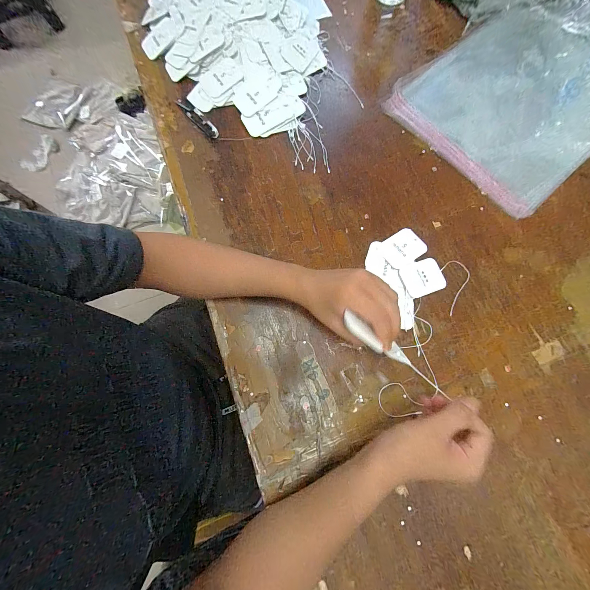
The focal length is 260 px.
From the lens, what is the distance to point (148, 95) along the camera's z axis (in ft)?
1.535

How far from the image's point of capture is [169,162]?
43.2 centimetres

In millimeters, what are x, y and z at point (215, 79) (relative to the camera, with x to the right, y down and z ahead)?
(-139, -377, 459)

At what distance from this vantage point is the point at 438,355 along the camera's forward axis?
0.371m

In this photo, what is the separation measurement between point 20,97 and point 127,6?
133.5cm

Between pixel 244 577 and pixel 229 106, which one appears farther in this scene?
pixel 229 106

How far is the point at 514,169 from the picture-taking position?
0.535 m

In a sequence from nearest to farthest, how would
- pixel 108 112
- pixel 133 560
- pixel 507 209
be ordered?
pixel 133 560
pixel 507 209
pixel 108 112

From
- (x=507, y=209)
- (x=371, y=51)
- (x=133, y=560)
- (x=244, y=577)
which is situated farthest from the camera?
(x=371, y=51)

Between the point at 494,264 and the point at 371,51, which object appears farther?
the point at 371,51

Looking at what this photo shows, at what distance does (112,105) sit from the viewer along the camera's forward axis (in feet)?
4.004

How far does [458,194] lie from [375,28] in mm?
388

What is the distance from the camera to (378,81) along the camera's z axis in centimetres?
49.2

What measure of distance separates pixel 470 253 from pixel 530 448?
0.275m

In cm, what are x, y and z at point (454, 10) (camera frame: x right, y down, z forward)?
(31.3, -55.9, 51.7)

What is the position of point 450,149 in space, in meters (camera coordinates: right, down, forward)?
(0.268, -0.251, 0.455)

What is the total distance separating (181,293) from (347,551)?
1.230ft

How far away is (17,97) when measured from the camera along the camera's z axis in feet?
4.226

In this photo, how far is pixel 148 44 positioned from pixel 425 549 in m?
0.890

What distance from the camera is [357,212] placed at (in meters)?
0.424

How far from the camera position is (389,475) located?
0.857 feet

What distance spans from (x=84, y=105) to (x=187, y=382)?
1.526 meters

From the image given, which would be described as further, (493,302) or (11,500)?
(493,302)
